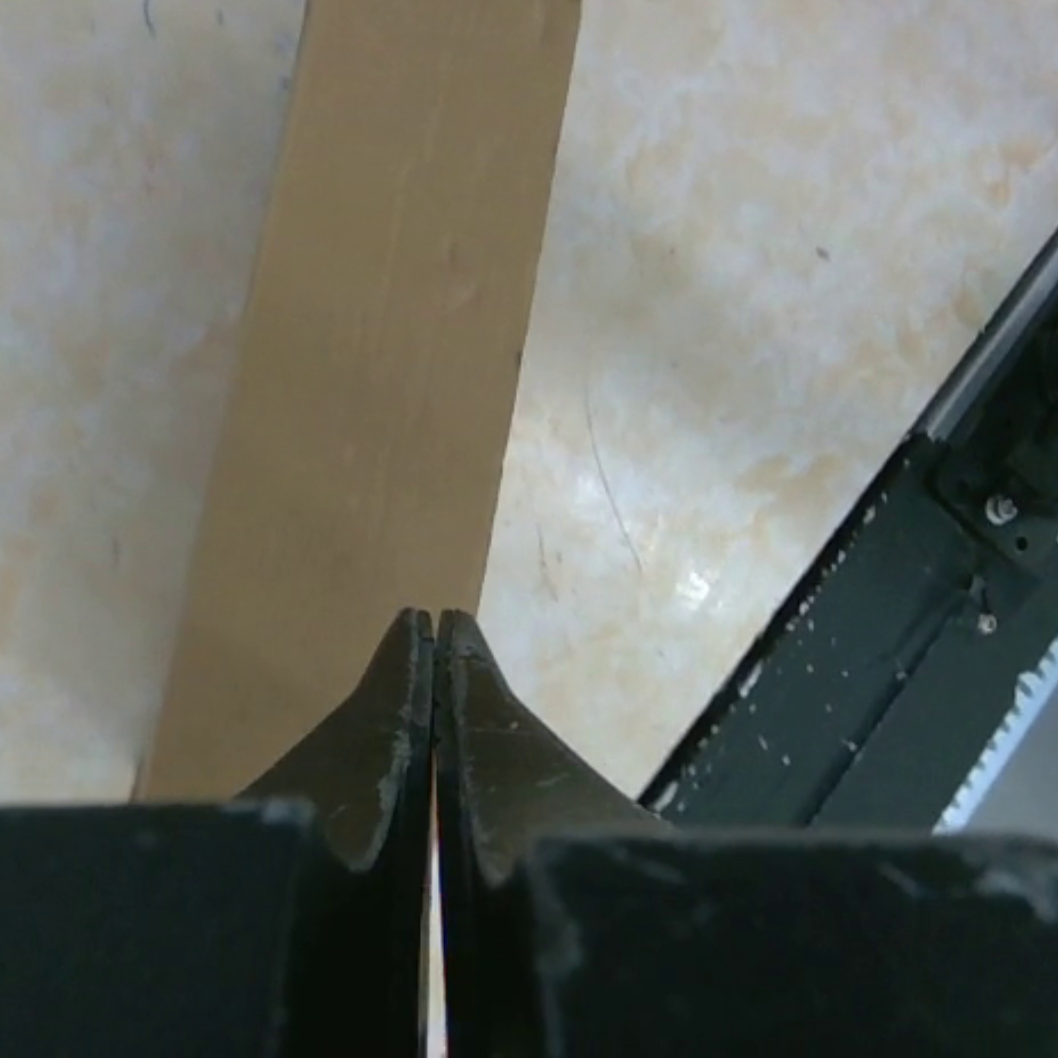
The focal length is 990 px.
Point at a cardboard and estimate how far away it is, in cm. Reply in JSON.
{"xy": [357, 469], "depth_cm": 20.5}
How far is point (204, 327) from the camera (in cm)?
38.5
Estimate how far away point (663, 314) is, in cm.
43.1
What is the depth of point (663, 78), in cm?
43.5
